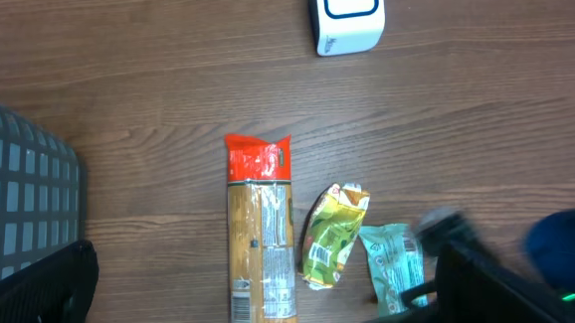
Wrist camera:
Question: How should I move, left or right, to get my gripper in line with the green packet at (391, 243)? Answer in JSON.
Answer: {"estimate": "right"}

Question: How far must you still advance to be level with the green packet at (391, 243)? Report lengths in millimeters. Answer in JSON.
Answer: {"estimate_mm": 252}

